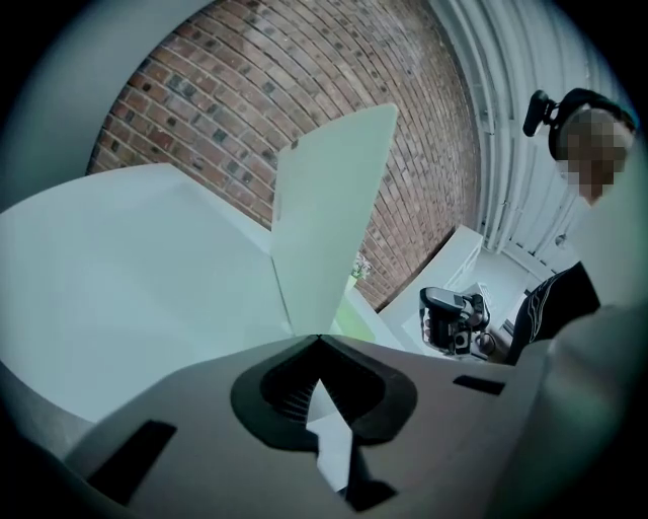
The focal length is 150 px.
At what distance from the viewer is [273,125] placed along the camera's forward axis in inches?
16.42

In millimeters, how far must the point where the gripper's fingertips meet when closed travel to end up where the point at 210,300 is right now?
170

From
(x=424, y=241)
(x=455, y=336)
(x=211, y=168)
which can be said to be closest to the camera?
(x=455, y=336)

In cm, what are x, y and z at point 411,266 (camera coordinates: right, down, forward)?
(85.1, 6.8, 131.9)

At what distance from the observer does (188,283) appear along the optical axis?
16.3 centimetres

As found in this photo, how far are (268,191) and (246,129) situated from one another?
238mm

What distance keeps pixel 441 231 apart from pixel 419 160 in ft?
2.773

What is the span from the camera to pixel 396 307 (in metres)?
1.335

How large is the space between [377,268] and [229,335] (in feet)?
3.523

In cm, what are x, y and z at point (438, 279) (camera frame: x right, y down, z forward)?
(107.3, 18.6, 118.8)

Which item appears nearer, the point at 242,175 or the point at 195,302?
the point at 195,302

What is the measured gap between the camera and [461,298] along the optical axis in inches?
8.02

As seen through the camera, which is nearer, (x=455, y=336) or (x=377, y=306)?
(x=455, y=336)

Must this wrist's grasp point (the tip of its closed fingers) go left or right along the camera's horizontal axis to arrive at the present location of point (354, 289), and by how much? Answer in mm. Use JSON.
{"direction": "right", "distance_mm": 215}

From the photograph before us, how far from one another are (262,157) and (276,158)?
0.169 ft

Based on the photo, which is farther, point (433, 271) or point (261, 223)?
point (433, 271)

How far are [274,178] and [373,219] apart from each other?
1.848 feet

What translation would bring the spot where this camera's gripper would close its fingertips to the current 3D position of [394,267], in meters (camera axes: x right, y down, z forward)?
(0.597, 0.015, 1.084)

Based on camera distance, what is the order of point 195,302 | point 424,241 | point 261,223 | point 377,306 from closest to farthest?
1. point 195,302
2. point 261,223
3. point 424,241
4. point 377,306

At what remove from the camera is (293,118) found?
0.424m

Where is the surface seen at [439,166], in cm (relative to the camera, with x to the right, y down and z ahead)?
(81.5, -63.6, 79.8)

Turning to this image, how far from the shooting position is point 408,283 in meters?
1.398

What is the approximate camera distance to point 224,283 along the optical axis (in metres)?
0.219

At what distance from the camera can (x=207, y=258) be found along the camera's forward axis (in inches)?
8.84

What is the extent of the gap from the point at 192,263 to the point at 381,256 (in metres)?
1.052

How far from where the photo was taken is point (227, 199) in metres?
0.494

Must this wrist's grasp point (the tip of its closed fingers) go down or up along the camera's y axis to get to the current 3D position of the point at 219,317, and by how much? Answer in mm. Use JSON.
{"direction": "down", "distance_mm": 22}
